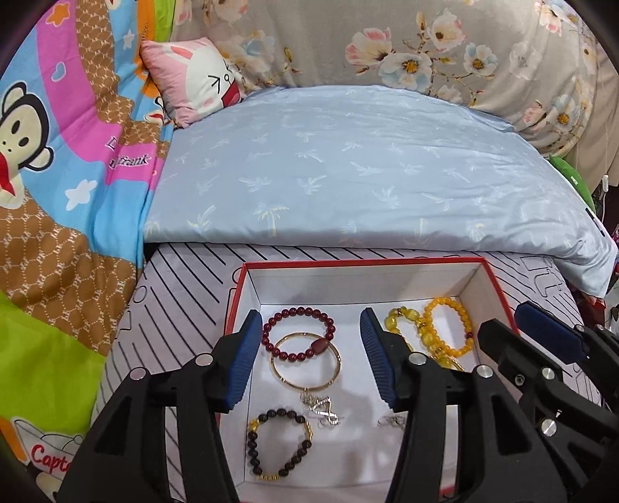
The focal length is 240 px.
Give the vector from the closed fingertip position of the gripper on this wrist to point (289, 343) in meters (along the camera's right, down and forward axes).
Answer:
(-0.018, 0.049, 0.076)

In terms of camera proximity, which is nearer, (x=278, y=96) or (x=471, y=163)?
(x=471, y=163)

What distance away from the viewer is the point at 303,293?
219mm

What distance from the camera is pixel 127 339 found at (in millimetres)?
197

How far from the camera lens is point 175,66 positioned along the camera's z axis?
461 millimetres

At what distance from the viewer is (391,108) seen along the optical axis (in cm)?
63.7

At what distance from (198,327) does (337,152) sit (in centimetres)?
34.8

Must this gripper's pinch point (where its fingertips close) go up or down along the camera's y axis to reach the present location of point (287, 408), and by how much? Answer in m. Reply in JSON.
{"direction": "down", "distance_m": 0.094}

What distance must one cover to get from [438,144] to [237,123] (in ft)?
1.628

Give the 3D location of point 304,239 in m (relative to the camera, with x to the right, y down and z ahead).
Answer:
(-0.005, -0.014, 0.265)

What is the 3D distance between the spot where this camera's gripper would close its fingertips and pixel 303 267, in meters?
0.067

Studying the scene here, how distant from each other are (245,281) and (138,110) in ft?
1.994

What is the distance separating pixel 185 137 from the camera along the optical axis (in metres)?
0.501

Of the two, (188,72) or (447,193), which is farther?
(188,72)

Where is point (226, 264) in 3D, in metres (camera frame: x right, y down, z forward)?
(-0.099, 0.016, 0.272)

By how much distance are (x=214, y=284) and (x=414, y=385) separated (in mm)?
235

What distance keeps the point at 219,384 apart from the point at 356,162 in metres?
0.370

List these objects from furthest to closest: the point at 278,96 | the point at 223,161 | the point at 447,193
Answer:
the point at 278,96
the point at 223,161
the point at 447,193

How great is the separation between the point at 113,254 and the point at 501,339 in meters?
0.400

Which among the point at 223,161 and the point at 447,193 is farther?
the point at 223,161

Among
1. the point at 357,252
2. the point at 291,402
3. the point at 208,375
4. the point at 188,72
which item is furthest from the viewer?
the point at 188,72

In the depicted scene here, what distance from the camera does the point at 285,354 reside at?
19.3 centimetres

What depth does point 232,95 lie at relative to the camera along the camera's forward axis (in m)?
0.702

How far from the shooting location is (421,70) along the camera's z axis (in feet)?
2.184

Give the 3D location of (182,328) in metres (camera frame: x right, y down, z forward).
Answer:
(-0.133, 0.080, 0.214)

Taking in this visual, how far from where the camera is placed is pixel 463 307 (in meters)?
0.218

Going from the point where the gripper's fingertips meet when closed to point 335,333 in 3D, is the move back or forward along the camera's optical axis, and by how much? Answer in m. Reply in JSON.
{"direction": "forward", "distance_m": 0.082}
